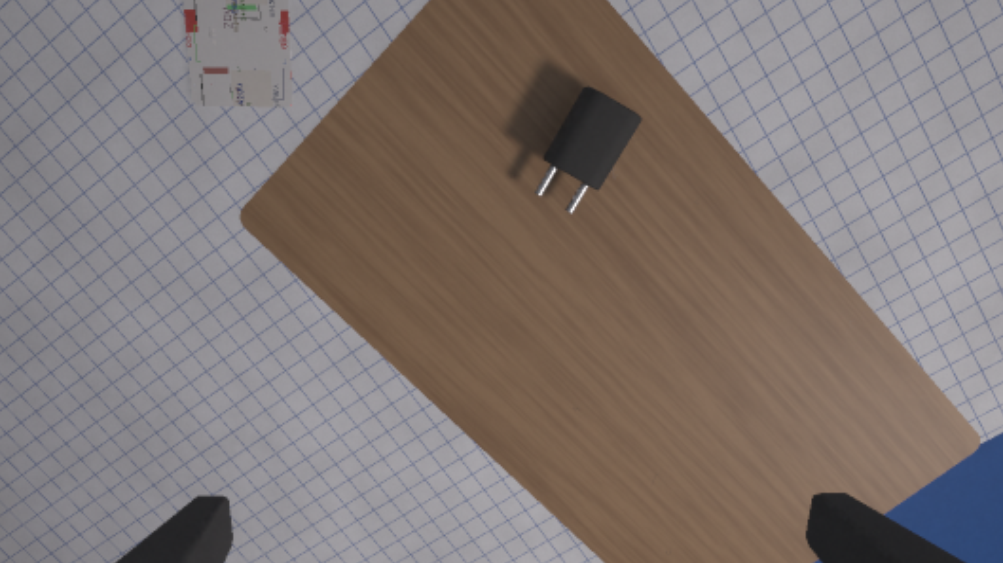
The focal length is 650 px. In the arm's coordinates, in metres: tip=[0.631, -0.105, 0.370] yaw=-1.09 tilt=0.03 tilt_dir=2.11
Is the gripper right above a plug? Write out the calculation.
Plug: at (590, 143)
Spot straight below the gripper: (477, 218)
Error right in the image ≈ 0.055 m
Error up in the image ≈ 0.040 m
Image right, in the arm's axes = (cos(yaw), sin(yaw)) = (cos(-1.09), sin(-1.09)) = (0.462, -0.887)
Image up, in the arm's axes = (-sin(yaw), cos(yaw)) = (0.887, 0.462)
Move = error right × image right + error up × image up = 0.055 × (0.462, -0.887) + 0.040 × (0.887, 0.462) = (0.061, -0.030) m
Target = tip + move = (0.631, -0.105) + (0.061, -0.030) = (0.692, -0.135) m
Distance to move = √(0.061² + (-0.030)²) = 0.068 m
Lined up (within 0.02 m)? 0.068 ≥ 0.02, so no
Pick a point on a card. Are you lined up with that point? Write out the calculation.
Card: at (236, 14)
Spot straight below the gripper: (477, 218)
Error right in the image ≈ -0.124 m
Error up in the image ≈ 0.105 m
Image right, in the arm's axes = (cos(yaw), sin(yaw)) = (cos(-1.09), sin(-1.09)) = (0.462, -0.887)
Image up, in the arm's axes = (-sin(yaw), cos(yaw)) = (0.887, 0.462)
Move = error right × image right + error up × image up = -0.124 × (0.462, -0.887) + 0.105 × (0.887, 0.462) = (0.036, 0.158) m
Target = tip + move = (0.631, -0.105) + (0.036, 0.158) = (0.667, 0.053) m
Distance to move = √(0.036² + 0.158²) = 0.162 m
Lined up (within 0.02 m)? 0.162 ≥ 0.02, so no
